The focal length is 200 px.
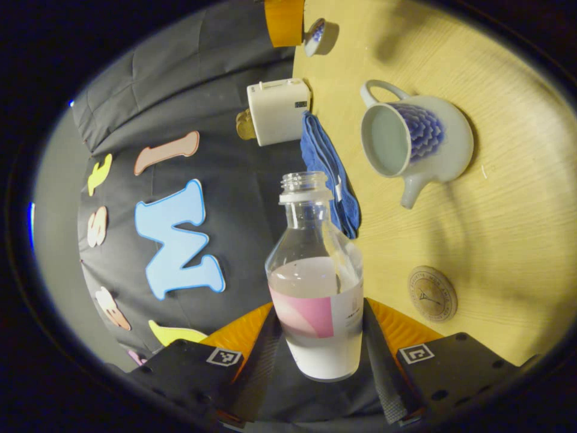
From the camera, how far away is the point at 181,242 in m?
0.53

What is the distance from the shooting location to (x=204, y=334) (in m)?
0.47

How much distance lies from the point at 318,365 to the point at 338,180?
1.255 feet

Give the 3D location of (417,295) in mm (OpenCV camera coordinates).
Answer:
(212, 153, 243)

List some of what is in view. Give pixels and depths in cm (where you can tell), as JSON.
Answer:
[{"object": "coaster", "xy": [433, 293], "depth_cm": 20.3}, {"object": "desk", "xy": [502, 198]}, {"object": "open teapot", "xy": [412, 141], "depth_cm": 10.3}, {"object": "water bottle", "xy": [315, 288]}]

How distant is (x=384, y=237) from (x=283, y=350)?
0.49m

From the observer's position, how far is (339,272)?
0.321 ft

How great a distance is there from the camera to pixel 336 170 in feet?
1.34

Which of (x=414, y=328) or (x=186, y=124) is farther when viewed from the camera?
(x=186, y=124)

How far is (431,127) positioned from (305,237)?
13.1 centimetres

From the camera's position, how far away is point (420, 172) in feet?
0.41

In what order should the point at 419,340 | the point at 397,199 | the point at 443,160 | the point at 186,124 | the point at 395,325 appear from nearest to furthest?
the point at 419,340 → the point at 395,325 → the point at 443,160 → the point at 397,199 → the point at 186,124

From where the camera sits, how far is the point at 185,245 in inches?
20.95

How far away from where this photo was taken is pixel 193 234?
540 mm

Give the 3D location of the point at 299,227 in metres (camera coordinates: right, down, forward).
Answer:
(0.006, 0.007, 0.109)

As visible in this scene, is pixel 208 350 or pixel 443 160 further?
pixel 443 160

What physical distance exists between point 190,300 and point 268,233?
35.6 centimetres

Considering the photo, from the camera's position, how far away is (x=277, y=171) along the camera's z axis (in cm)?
58.8
